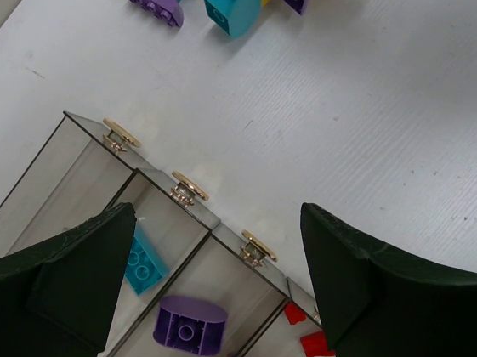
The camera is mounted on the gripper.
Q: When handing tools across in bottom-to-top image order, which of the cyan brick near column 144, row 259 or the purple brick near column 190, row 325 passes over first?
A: The purple brick.
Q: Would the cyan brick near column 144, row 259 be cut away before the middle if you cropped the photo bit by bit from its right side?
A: No.
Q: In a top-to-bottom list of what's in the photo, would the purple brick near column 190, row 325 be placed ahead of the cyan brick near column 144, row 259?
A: No.
